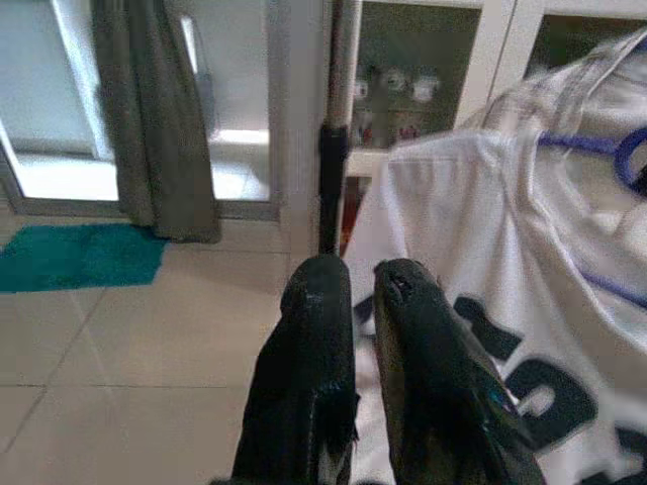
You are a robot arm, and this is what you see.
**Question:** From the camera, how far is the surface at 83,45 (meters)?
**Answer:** 1.153

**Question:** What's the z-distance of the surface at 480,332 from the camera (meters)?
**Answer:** 0.263

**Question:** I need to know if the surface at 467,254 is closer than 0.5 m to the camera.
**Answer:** yep

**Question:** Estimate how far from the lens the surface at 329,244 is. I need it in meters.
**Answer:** 0.452

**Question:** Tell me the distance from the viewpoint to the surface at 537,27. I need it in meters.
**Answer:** 0.798

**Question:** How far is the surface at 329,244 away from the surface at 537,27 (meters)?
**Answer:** 0.680

